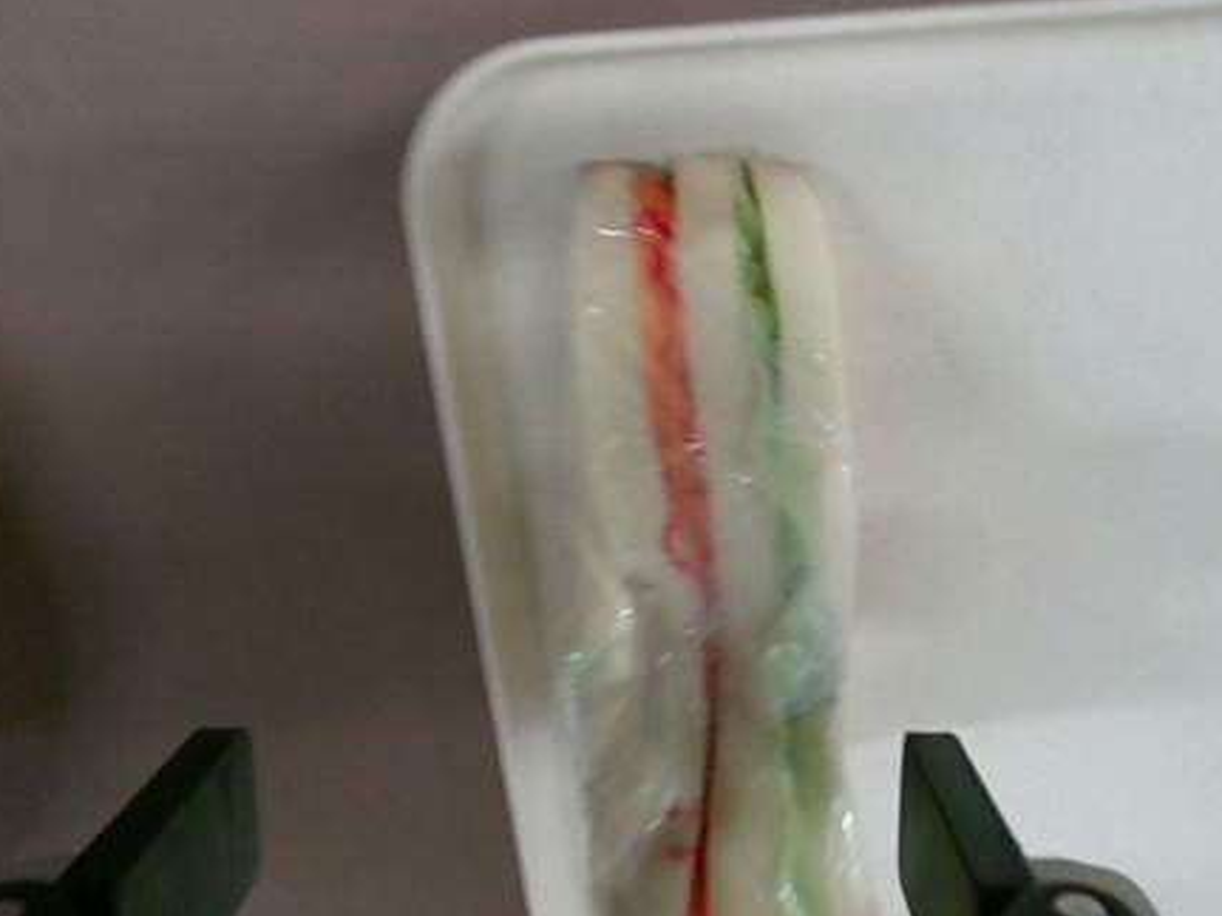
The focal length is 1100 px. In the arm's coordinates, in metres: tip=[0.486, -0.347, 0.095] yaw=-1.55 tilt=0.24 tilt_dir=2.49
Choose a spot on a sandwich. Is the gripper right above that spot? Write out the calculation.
Sandwich: pixel (715, 582)
Spot straight below the gripper: (633, 605)
Offset right in the picture ~ 0.015 m
Offset up in the picture ~ 0.004 m
Picture right, in the arm's axes = (cos(yaw), sin(yaw)) = (cos(-1.55), sin(-1.55)) = (0.021, -1.000)
Picture up, in the arm's axes = (-sin(yaw), cos(yaw)) = (1.000, 0.021)
Move = offset right * picture right + offset up * picture up = 0.015 * (0.021, -1.000) + 0.004 * (1.000, 0.021) = (0.004, -0.015) m
Goal = tip + move = (0.486, -0.347) + (0.004, -0.015) = (0.490, -0.362) m
Distance to move = sqrt(0.004**2 + (-0.015)**2) = 0.016 m
Lined up (within 0.02 m)? 0.016 < 0.02, so yes
